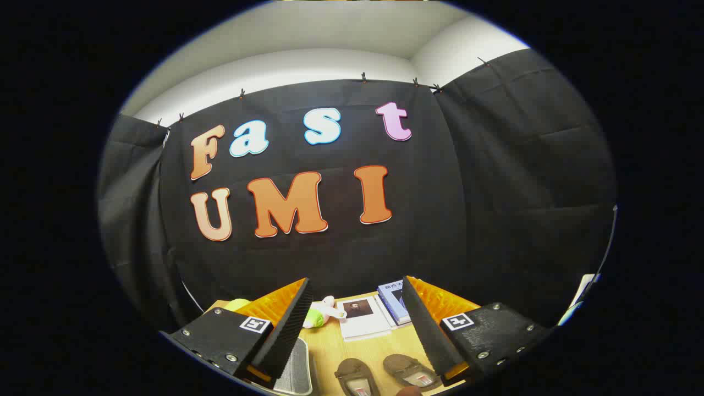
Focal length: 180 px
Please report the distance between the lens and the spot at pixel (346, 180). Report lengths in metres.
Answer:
0.839 m or so.
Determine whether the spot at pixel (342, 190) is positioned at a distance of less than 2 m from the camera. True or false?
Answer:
true
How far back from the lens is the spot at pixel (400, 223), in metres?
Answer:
Estimated at 0.882 m.
